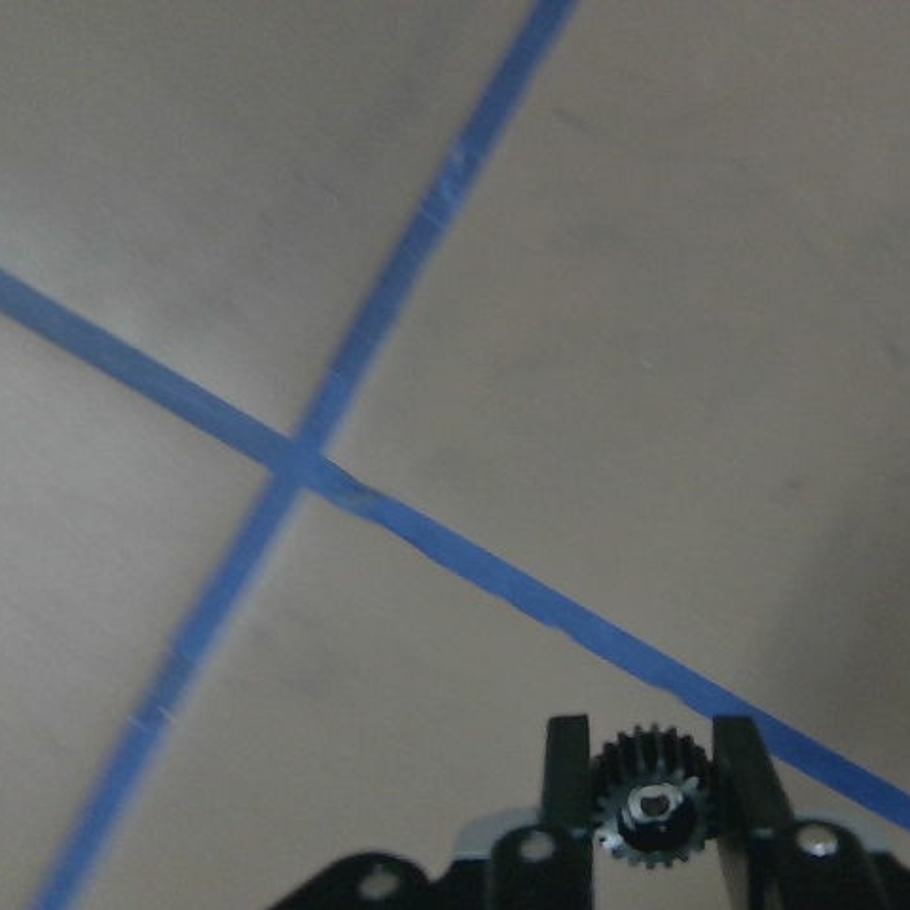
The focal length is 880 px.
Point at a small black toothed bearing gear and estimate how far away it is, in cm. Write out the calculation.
Position in the image: (651, 776)
Opposite edges: (648, 733), (660, 863)
Apparent size = √((660 − 648)² + (863 − 733)²) = 131 px
True size ≈ 1.9 cm
Depth = focal length × true size / apparent size = 880 × 1.9 / 131 = 12.8 cm
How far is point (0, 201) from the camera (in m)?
0.236
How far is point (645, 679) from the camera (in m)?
0.258
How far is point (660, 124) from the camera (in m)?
0.247
